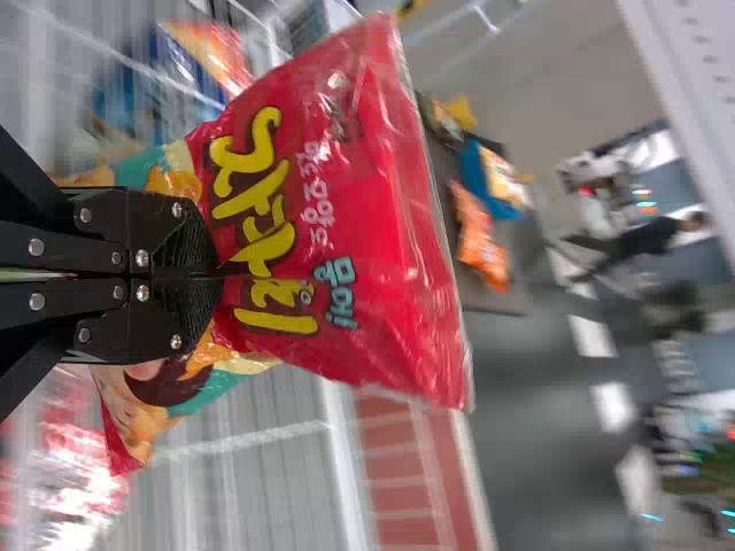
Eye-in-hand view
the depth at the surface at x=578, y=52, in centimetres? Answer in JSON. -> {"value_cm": 154}
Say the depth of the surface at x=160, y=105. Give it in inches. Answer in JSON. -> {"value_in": 19}
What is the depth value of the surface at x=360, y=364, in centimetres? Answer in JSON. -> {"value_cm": 15}
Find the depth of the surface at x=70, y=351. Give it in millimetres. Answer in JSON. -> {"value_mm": 115}
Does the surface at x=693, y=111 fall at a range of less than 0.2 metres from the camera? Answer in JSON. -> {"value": false}
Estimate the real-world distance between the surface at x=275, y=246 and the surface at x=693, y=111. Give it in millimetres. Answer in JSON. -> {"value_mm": 289}
